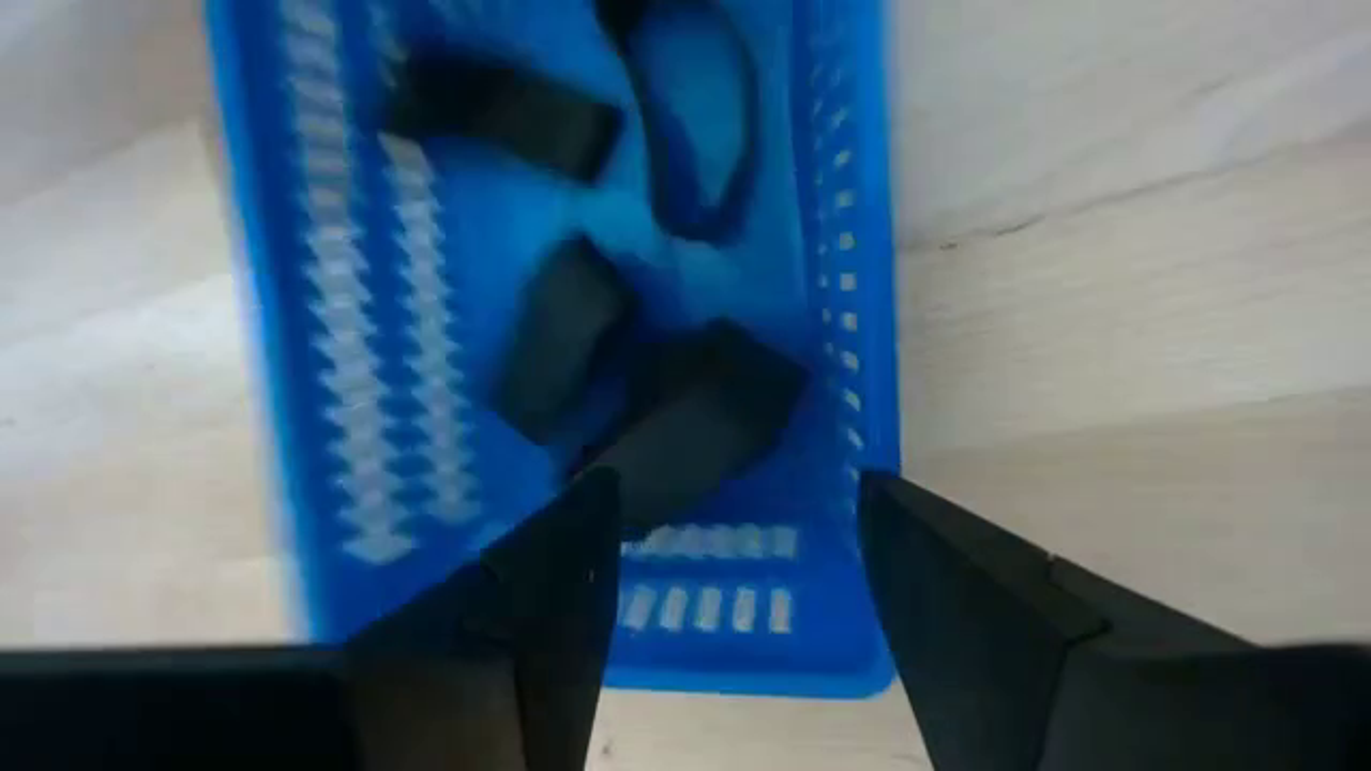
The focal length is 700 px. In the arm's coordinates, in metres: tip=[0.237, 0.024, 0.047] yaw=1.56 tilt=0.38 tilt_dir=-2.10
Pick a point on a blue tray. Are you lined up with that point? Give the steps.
Blue tray: at (401, 234)
Spot straight below the gripper: (810, 417)
Error right in the image ~ -0.099 m
Error up in the image ~ 0.042 m
Image right, in the arm's axes = (cos(yaw), sin(yaw)) = (cos(1.56), sin(1.56)) = (0.011, 1.000)
Image up, in the arm's axes = (-sin(yaw), cos(yaw)) = (-1.000, 0.011)
Move = error right * image right + error up * image up = -0.099 * (0.011, 1.000) + 0.042 * (-1.000, 0.011) = (-0.043, -0.099) m
Goal = tip + move = (0.237, 0.024) + (-0.043, -0.099) = (0.194, -0.075) m
Distance to move = sqrt((-0.043)**2 + (-0.099)**2) = 0.108 m
Lined up (within 0.02 m)? 0.108 >= 0.02, so no
